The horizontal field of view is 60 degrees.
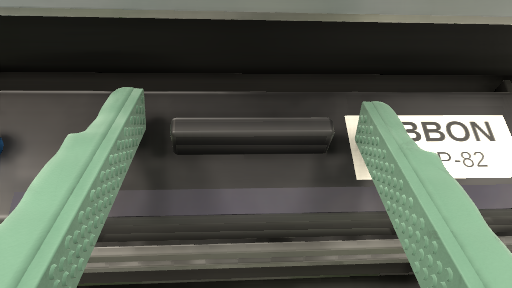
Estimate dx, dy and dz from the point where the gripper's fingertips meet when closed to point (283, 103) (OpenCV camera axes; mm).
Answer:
(13, -6, 18)

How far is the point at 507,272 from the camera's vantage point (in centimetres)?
8.9

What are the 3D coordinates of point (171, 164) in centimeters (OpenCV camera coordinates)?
(-3.2, 0.8, 16.7)

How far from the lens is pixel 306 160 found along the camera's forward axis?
172mm

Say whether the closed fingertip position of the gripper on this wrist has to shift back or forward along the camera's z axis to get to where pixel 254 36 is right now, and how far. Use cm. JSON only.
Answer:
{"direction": "forward", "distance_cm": 3.5}

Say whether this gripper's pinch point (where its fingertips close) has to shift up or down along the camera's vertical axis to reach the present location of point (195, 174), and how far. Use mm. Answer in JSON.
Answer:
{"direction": "down", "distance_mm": 23}

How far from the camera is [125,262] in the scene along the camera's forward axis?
0.17 m

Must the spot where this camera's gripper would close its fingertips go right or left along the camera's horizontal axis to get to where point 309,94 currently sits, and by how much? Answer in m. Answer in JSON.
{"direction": "right", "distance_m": 0.024}

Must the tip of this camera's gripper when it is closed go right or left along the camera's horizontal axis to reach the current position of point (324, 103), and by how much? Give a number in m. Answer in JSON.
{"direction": "right", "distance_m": 0.030}

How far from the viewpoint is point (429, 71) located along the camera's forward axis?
0.758 ft

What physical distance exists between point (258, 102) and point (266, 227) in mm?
53

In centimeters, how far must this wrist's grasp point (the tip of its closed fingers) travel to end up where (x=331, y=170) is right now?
3.7

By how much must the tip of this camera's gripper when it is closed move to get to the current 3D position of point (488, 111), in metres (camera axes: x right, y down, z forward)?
(0.102, -0.003, 0.023)

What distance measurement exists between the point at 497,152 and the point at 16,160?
0.19 m

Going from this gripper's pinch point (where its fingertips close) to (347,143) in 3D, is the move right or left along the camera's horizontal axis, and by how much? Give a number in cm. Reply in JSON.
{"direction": "right", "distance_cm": 3.8}

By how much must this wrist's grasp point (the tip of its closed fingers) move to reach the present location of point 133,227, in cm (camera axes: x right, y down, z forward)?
(-4.3, 4.1, -1.0)

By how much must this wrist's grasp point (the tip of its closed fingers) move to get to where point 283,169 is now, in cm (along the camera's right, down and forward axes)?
(1.2, 2.1, 0.1)

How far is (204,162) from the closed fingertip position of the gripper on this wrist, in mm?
26

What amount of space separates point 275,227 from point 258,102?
0.05 meters

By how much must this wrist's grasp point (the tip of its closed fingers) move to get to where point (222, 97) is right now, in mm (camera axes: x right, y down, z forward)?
(-13, -8, 17)
